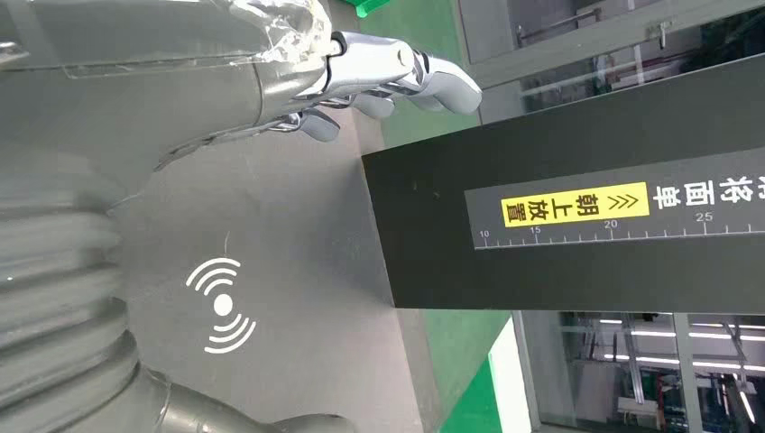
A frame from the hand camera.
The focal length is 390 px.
(1) Jaw opening for the yellow label in cm? Roughly is fine.
Solution: 2 cm
(2) Please compute the straight-line distance between the white wireless symbol seen at <224, 302> and the yellow label seen at <614, 202>. I need it in cm. Roughly is fine.
Solution: 25 cm
